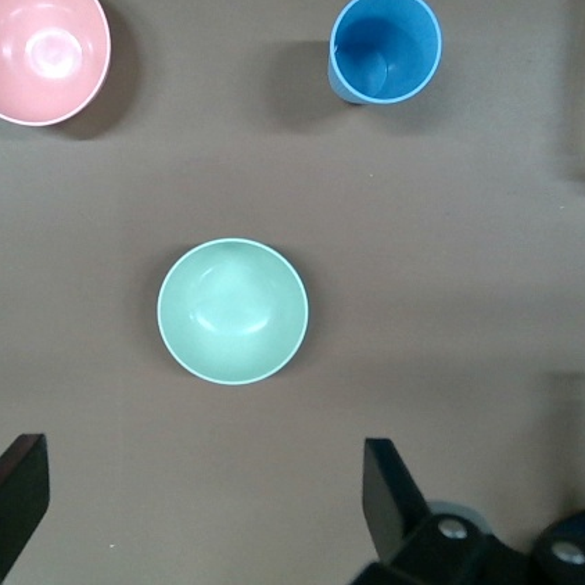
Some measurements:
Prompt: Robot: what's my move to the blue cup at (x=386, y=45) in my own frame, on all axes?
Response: 139 mm to the right; 209 mm up; 340 mm forward.

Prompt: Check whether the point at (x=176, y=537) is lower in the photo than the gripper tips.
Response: Yes.

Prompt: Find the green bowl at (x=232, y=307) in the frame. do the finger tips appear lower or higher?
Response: Lower.

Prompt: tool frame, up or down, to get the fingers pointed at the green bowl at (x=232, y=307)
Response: Down.

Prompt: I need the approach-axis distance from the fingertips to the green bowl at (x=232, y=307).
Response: Approx. 370 mm.

